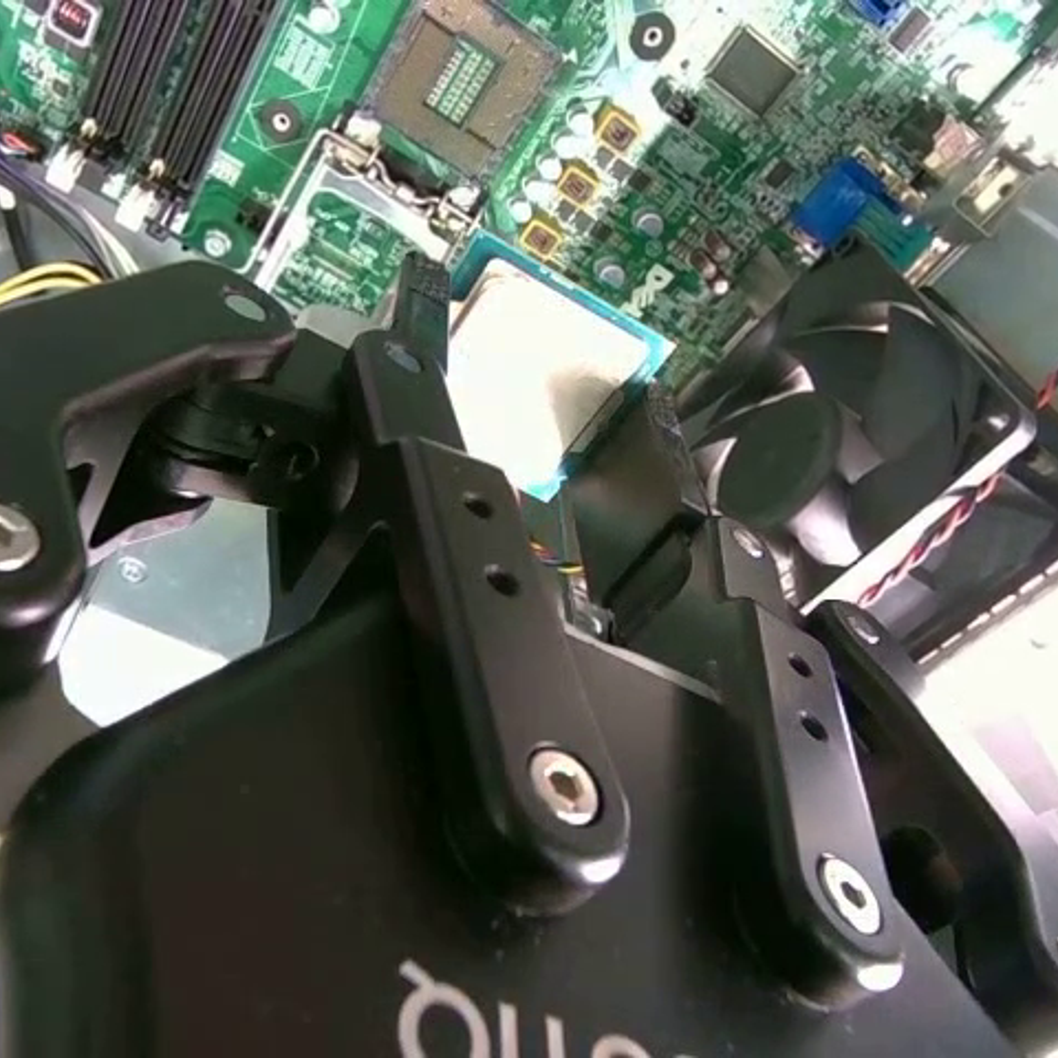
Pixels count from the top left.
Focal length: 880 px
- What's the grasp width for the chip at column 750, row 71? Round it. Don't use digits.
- Two centimetres
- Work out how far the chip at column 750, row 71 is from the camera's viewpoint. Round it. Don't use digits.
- Twenty-four centimetres
